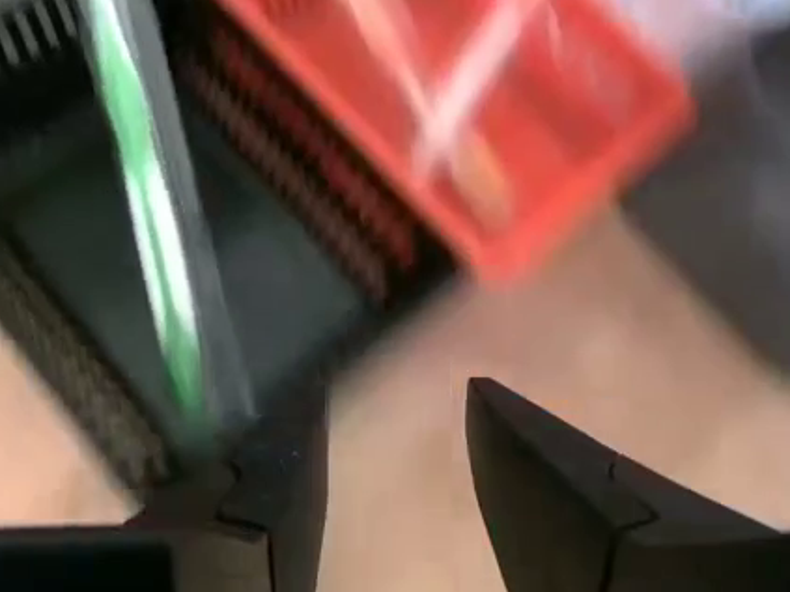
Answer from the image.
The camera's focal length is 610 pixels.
lateral move to align with the orange bin near x=583, y=111 ... Right: 87 millimeters.
forward reach from the jaw tips to the orange bin near x=583, y=111 ... 153 millimeters.
